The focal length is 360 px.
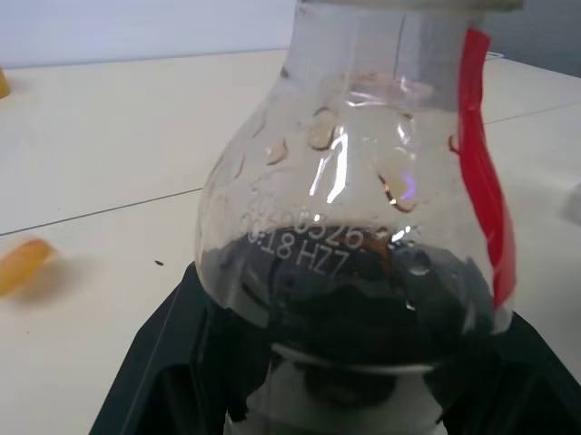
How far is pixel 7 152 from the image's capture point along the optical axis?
290 millimetres

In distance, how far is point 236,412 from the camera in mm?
69

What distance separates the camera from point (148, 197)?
0.813ft

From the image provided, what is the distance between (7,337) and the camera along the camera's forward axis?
0.157 m

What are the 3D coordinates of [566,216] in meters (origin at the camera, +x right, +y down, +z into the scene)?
(0.193, -0.002, 0.254)

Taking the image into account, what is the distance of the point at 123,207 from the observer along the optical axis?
9.39 inches

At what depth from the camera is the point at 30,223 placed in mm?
217

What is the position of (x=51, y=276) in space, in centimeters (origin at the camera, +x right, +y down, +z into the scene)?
(-12.4, 3.0, 18.3)

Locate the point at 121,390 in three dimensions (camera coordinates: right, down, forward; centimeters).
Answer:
(-2.8, 2.8, 5.8)

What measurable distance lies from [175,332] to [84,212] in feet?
0.666

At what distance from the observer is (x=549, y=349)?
0.220 ft

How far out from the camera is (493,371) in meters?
0.066

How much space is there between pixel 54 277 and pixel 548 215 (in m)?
0.311

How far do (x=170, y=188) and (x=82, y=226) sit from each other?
6.1cm

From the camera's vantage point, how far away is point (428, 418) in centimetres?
6.9
